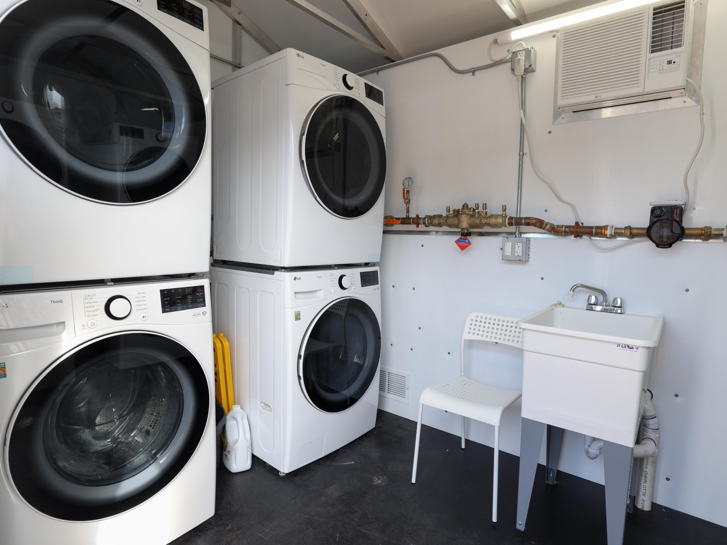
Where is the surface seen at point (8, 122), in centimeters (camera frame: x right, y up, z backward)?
(-94, 40, -110)

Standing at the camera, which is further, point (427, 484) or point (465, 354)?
point (465, 354)

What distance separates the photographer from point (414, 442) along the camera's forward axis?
2.44 meters

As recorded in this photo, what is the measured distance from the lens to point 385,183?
271 centimetres

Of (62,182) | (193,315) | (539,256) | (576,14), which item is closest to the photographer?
(62,182)

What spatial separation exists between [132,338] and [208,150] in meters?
0.72

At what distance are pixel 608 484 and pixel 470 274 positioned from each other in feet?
3.84

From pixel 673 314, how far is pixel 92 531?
2.37 metres

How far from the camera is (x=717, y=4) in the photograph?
1.77 metres

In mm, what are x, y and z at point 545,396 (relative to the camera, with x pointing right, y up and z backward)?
(705, -485, -1683)

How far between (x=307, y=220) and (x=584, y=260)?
4.37 ft

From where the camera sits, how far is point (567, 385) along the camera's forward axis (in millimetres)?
1629

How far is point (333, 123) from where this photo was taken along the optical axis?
81.1 inches

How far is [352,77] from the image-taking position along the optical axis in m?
2.17

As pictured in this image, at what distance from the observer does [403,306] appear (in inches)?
107

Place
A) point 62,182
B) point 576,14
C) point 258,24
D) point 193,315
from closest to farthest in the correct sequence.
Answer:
point 62,182 < point 193,315 < point 576,14 < point 258,24

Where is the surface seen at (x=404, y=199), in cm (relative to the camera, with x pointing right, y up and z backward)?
(25, 44, -263)

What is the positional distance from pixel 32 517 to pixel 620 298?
7.72ft

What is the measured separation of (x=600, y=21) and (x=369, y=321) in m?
1.76

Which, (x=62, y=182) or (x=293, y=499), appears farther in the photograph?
(x=293, y=499)

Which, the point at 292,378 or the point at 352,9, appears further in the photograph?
the point at 352,9

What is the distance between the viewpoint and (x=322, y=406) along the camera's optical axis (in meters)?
2.11

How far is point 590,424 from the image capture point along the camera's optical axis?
1595 mm
